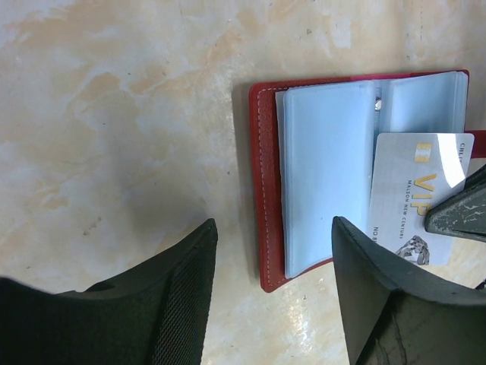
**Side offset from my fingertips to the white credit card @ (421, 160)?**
8.2 cm right

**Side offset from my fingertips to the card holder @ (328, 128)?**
2.5 cm right

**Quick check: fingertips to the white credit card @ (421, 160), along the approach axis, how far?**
about 4.7 cm

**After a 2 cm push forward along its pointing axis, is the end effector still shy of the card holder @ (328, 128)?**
yes

